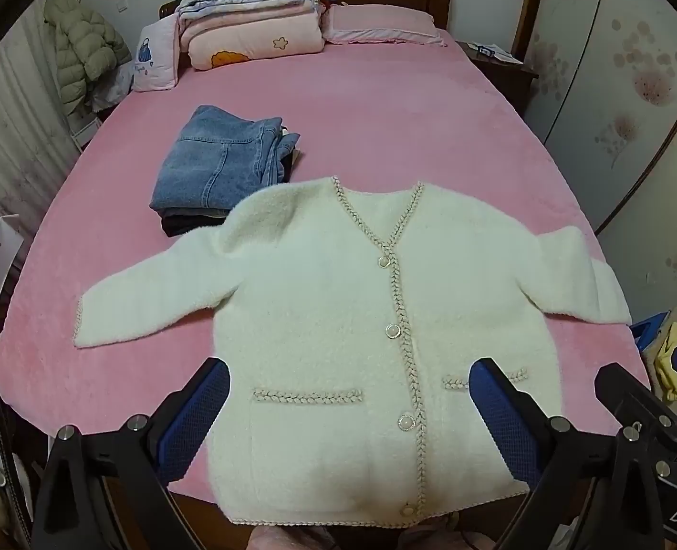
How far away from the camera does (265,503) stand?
0.29 meters

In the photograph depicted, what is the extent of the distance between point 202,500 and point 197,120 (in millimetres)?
732

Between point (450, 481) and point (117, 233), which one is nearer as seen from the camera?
point (450, 481)

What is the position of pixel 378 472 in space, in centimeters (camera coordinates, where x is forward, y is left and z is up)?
(31.2, -4.9, -25.1)

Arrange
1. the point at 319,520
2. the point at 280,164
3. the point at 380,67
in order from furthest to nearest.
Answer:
the point at 380,67 → the point at 280,164 → the point at 319,520

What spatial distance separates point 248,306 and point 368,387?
8.27 inches

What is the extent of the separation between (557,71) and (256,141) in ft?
5.75

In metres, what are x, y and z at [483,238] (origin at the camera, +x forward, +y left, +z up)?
(0.486, -0.261, 0.067)

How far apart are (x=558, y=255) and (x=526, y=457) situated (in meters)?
0.56

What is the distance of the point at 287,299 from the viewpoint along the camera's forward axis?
1.415 ft

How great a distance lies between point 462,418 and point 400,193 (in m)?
0.41

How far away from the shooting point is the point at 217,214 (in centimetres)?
50.2

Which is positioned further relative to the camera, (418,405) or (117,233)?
(117,233)

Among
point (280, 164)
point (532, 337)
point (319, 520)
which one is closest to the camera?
point (319, 520)

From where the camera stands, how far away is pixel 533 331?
392 mm

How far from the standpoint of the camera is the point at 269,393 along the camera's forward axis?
368mm

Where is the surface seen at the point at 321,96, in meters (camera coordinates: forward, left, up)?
(0.779, 0.056, 0.545)

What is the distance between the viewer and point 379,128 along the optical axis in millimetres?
678

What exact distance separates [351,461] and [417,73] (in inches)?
46.28

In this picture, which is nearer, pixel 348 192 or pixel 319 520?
pixel 319 520

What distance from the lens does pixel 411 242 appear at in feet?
1.57

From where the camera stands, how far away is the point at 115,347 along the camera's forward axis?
1.337 ft

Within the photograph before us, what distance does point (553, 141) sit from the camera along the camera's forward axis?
125.7 cm
